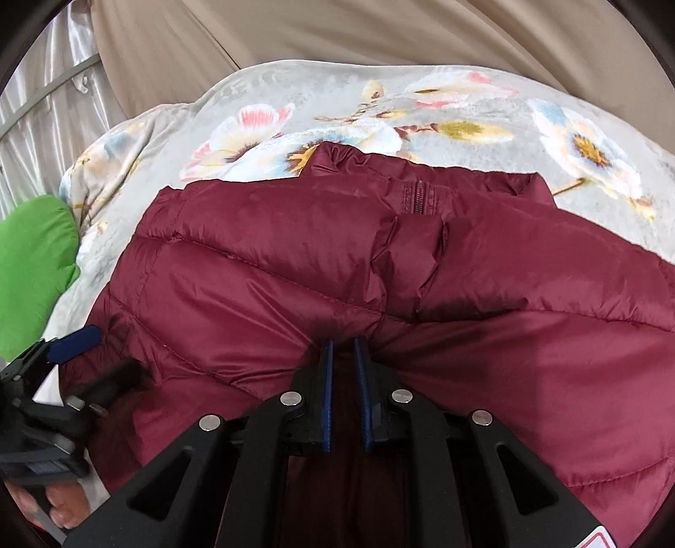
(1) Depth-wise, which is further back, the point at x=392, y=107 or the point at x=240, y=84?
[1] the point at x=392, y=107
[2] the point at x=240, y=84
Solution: 2
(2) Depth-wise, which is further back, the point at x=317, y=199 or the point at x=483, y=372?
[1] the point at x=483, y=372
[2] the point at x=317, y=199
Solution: 2
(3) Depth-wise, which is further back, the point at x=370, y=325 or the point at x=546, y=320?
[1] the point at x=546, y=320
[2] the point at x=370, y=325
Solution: 2
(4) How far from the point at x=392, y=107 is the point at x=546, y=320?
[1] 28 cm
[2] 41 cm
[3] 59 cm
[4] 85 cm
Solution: 1
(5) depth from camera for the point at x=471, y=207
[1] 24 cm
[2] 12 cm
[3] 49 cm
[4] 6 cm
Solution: 2
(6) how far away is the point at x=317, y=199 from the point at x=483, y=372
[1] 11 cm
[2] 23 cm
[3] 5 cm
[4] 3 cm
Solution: 1
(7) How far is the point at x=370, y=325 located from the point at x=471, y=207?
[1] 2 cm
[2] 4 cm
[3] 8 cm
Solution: 3
